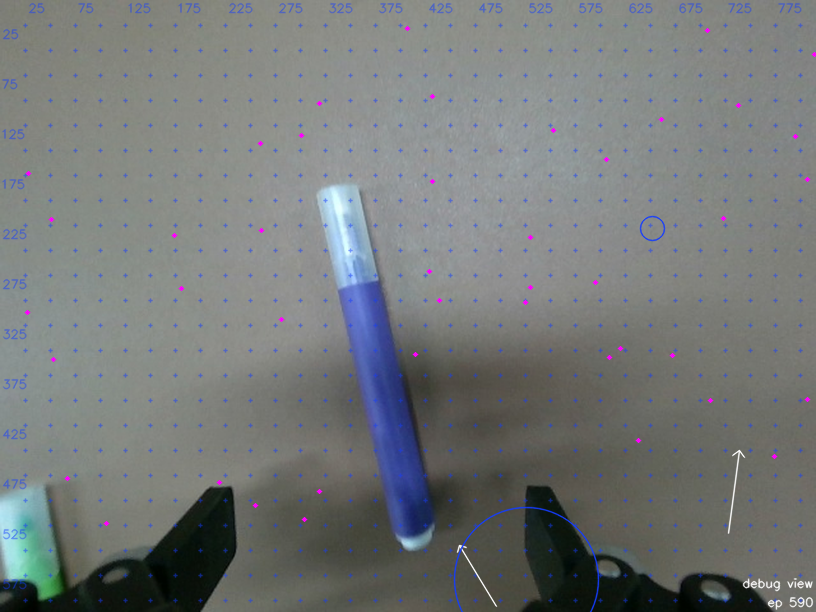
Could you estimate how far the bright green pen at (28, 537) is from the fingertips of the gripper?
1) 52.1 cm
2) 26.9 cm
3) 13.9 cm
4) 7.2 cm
3

